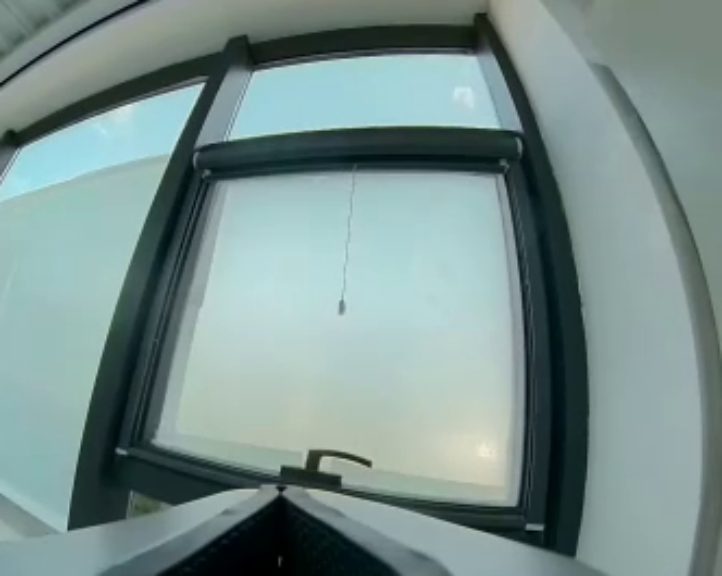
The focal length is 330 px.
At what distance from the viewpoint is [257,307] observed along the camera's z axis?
730 millimetres

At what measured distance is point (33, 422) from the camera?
1.959 ft

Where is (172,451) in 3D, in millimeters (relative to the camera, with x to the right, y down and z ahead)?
(-384, 342, 556)

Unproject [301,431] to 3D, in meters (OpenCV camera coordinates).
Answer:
(-0.113, 0.289, 0.612)

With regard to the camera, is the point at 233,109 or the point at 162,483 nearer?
the point at 162,483

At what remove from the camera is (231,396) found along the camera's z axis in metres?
0.64

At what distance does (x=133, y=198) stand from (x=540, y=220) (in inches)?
44.33

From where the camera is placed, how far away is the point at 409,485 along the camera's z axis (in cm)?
56.5

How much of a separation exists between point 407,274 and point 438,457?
1.276ft

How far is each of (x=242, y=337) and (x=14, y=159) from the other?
1984 millimetres

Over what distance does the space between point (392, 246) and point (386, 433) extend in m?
0.42

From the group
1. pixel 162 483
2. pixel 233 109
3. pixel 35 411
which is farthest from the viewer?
pixel 233 109

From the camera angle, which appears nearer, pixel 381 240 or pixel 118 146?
pixel 381 240

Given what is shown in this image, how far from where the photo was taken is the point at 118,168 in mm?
970

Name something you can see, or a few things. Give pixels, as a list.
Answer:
- cord [346, 248]

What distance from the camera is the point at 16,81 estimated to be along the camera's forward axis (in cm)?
97.9

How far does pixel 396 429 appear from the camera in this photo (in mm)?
613

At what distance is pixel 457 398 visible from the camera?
63.6cm
